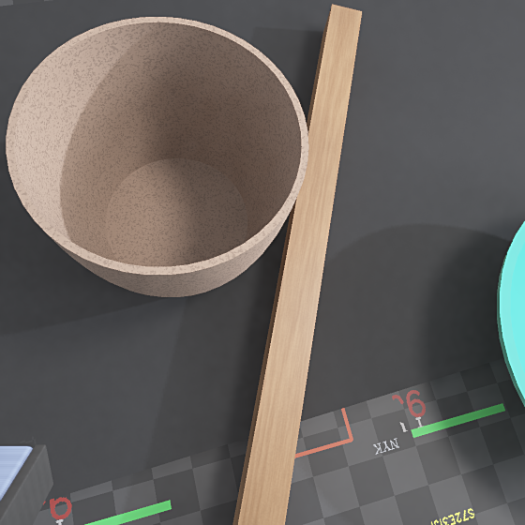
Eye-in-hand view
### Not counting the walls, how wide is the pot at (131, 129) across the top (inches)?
4

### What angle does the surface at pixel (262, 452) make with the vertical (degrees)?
90

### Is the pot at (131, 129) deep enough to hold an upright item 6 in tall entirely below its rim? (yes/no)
no

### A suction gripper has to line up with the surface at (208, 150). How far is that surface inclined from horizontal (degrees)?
70

